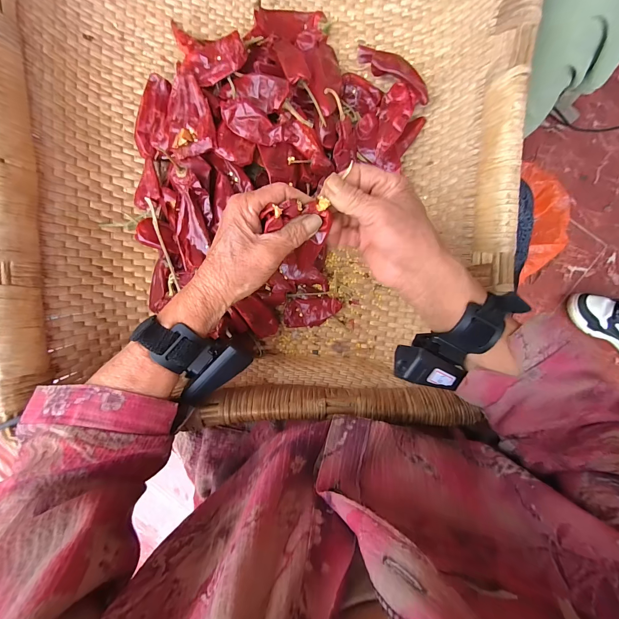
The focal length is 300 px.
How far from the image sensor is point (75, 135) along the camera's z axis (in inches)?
13.02

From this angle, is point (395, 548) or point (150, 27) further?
point (150, 27)

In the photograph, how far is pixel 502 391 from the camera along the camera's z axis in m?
0.249

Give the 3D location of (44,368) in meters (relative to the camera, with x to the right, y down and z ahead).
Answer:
(-0.258, 0.058, 0.297)

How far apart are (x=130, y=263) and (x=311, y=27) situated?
13.57 inches

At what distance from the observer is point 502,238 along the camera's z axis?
30.7 cm

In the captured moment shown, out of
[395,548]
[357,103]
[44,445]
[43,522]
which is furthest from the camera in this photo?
[357,103]

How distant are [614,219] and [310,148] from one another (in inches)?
37.69

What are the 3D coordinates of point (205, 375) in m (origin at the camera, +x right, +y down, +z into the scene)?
(-0.096, 0.061, 0.282)

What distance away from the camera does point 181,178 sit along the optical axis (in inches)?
12.25

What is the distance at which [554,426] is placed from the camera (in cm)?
22.9

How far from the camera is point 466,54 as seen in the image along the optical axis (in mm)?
344

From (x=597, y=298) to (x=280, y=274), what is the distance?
829 mm

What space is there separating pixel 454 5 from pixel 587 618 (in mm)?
535

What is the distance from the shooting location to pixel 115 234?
36.2 centimetres

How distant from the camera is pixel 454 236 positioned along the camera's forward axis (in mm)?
355

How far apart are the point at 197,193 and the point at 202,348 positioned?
17.1cm

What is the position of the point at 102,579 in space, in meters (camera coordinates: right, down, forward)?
(-0.118, 0.154, 0.174)

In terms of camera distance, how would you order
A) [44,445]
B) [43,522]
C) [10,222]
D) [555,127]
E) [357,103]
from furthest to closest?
[555,127], [357,103], [10,222], [44,445], [43,522]

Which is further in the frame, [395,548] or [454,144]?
[454,144]

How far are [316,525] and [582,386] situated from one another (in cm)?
22.6

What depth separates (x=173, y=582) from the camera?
189 millimetres
